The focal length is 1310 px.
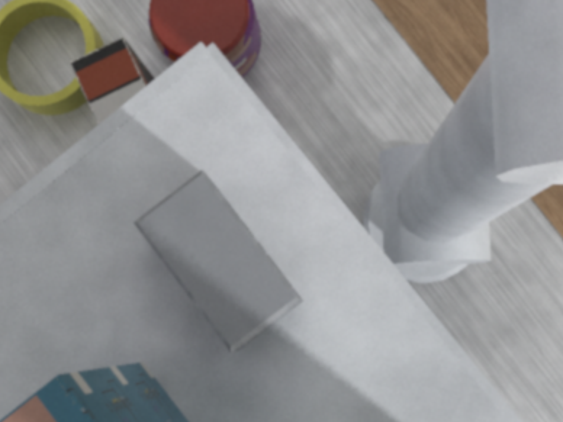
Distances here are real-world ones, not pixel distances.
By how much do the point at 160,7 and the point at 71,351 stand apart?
0.496m

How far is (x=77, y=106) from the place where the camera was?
3.543 feet

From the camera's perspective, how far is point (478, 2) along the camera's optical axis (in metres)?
2.010

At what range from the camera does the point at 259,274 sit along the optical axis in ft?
1.608

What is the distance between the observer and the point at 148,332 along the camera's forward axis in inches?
20.78

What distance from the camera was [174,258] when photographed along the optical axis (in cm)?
49.2

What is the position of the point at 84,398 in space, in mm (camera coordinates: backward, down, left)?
(-380, 55, 57)

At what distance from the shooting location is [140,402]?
17.94 inches

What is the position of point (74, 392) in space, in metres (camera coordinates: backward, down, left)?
(-0.374, 0.052, 0.059)

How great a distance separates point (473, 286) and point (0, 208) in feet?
1.932

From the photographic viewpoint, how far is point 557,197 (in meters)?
1.977

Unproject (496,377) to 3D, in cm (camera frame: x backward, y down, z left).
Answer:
(-104.8, 13.3, -17.1)

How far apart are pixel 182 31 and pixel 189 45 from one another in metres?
0.012

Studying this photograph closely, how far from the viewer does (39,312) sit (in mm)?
531

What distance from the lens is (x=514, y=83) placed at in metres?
0.377

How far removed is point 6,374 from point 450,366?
0.179 metres
